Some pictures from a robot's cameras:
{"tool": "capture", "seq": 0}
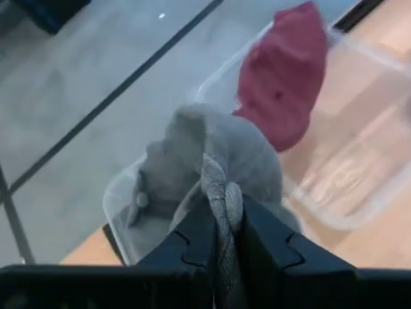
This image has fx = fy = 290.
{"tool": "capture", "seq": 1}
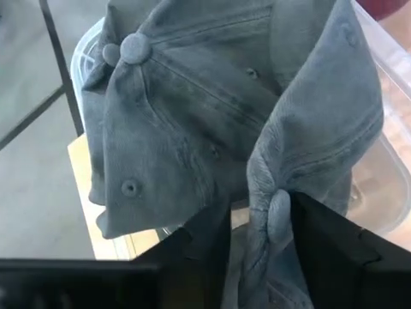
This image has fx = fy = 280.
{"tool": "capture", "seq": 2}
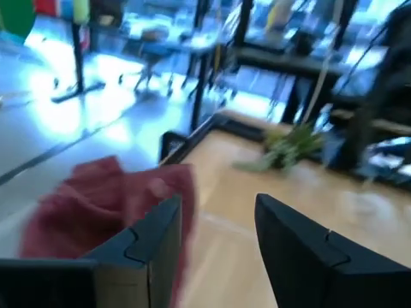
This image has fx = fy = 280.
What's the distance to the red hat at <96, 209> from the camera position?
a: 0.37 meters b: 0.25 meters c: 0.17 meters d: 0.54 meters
b: 0.25 meters
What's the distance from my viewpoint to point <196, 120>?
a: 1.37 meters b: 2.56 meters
b: 2.56 meters
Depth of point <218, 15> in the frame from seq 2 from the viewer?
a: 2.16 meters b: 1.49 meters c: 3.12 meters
c: 3.12 meters
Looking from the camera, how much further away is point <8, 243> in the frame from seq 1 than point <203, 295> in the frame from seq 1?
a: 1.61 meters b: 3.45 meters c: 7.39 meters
a: 1.61 meters
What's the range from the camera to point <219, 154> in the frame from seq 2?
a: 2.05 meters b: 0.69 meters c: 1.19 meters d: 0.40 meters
b: 0.69 meters
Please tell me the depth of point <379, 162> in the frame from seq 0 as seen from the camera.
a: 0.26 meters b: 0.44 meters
b: 0.44 meters
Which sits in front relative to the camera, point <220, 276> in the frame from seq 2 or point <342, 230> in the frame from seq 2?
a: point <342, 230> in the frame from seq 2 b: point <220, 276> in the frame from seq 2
b: point <220, 276> in the frame from seq 2
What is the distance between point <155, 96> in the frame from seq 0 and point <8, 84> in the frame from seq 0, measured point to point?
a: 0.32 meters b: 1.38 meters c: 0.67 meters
b: 1.38 meters
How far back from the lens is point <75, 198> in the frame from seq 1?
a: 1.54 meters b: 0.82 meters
a: 1.54 meters
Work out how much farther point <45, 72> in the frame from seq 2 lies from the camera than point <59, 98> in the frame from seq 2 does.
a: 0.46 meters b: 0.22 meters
a: 0.46 meters
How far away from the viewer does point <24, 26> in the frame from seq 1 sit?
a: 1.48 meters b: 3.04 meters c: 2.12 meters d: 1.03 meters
c: 2.12 meters
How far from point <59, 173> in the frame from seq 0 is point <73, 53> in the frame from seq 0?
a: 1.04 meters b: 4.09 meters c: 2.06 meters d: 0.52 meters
a: 1.04 meters
